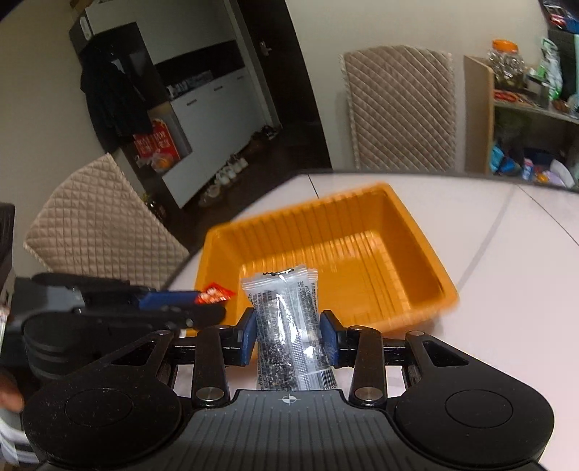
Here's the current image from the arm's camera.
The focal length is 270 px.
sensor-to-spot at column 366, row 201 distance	14.2in
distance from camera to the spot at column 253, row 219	14.8in
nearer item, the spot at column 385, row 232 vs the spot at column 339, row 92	the spot at column 385, row 232
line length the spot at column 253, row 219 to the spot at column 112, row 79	82.7in
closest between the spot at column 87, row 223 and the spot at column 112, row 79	the spot at column 87, row 223
